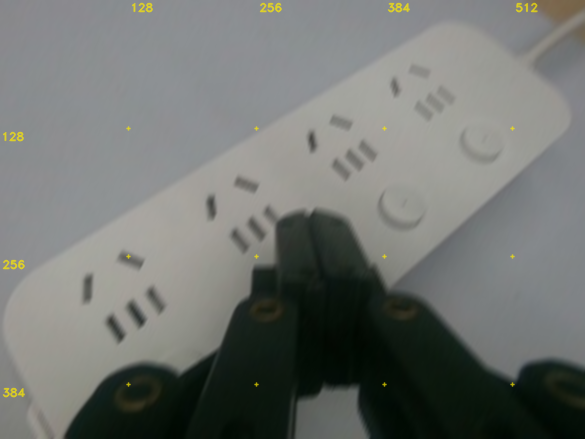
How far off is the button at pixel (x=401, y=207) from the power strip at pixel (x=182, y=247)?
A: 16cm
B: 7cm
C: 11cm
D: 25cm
B: 7cm
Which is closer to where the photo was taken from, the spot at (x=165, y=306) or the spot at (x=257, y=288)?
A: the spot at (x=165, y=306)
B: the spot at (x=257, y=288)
B: the spot at (x=257, y=288)
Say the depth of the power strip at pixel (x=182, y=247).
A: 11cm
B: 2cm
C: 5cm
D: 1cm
A: 11cm
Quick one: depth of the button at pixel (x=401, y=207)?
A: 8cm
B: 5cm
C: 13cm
C: 13cm
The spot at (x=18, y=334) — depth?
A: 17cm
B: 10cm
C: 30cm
B: 10cm
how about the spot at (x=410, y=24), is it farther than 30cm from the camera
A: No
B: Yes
A: No
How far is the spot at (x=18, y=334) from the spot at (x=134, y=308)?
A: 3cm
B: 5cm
A: 3cm
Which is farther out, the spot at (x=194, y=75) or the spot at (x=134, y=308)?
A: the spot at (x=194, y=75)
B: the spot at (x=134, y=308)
A: the spot at (x=194, y=75)
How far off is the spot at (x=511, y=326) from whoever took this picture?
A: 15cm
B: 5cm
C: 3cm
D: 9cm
A: 15cm
